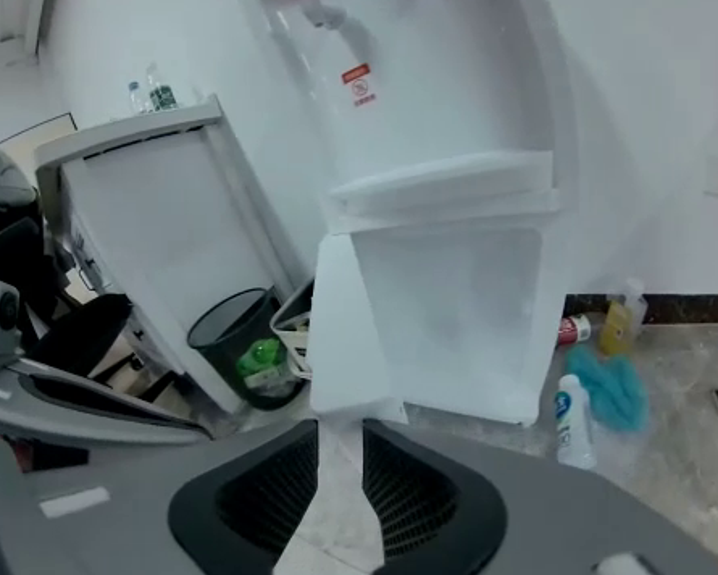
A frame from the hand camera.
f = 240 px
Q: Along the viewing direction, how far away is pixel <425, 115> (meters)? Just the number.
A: 0.214
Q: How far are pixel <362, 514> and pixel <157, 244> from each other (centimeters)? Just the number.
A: 70.2
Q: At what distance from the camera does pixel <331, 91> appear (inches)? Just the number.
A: 9.1
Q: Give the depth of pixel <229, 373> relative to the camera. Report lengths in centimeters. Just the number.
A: 55.3
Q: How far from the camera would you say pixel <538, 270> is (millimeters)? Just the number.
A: 256
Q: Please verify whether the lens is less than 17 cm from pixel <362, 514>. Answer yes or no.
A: no
